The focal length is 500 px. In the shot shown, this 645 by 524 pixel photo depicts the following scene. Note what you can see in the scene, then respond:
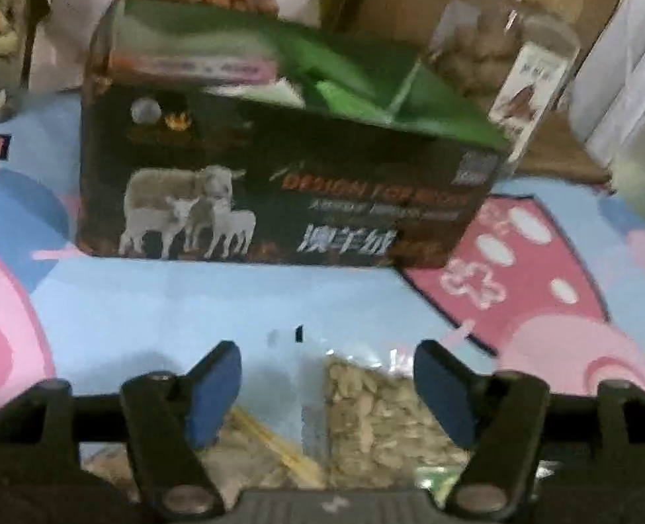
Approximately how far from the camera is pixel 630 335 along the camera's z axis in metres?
0.305

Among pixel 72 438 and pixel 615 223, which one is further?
pixel 615 223

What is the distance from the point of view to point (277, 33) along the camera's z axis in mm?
274

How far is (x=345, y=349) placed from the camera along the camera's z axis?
0.702ft

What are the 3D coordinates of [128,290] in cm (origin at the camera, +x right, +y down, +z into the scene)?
(-8.1, 1.2, 19.5)

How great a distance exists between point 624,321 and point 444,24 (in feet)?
0.896

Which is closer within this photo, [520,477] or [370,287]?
[520,477]

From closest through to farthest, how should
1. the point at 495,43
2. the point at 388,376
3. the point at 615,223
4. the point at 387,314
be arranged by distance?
the point at 388,376 → the point at 387,314 → the point at 495,43 → the point at 615,223

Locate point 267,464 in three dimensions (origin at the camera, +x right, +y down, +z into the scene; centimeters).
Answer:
(-1.8, 6.6, 15.0)

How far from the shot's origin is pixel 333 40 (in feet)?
0.936

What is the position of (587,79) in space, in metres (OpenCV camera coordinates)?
(0.370, -0.250, 0.580)

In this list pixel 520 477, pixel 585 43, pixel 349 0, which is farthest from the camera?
pixel 585 43

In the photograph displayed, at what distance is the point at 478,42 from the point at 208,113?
24.3 centimetres

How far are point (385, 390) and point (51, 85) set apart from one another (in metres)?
0.277

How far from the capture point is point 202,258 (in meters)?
0.218

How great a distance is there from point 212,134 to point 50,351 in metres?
0.102

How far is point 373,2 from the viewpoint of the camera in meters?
0.399

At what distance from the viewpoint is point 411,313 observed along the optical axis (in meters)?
0.244

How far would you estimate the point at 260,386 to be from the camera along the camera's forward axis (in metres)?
0.185

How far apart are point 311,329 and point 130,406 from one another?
0.136 m

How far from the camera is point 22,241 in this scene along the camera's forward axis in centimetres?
18.9

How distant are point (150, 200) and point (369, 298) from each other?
0.115 metres

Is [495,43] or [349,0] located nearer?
[495,43]
